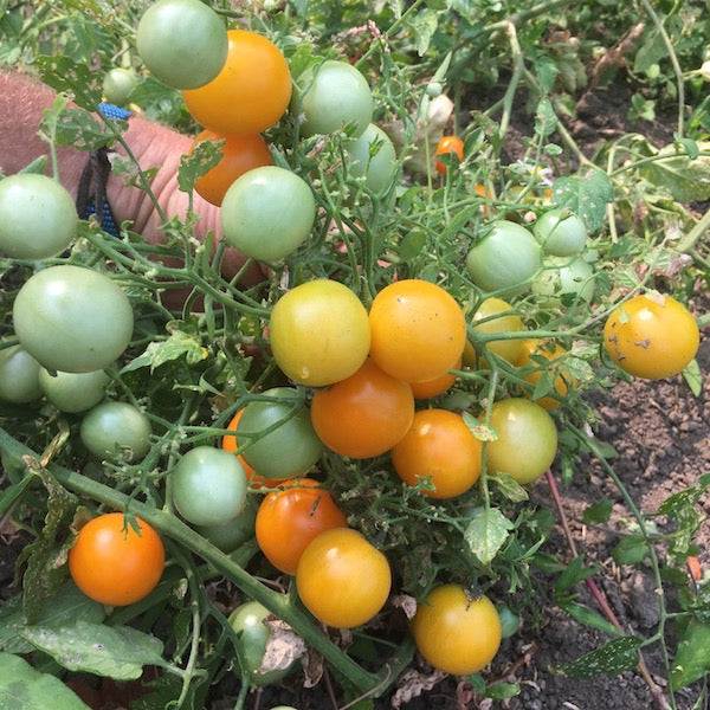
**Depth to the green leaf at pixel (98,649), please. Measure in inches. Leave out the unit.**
14.3

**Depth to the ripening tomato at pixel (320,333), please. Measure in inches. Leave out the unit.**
11.7

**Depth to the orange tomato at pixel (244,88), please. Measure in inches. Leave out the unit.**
11.8

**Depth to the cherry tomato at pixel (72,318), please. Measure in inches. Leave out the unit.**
11.3

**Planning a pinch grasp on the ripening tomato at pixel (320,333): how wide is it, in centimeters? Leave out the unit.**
2.7

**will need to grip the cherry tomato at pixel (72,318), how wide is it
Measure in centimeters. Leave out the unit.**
3.1

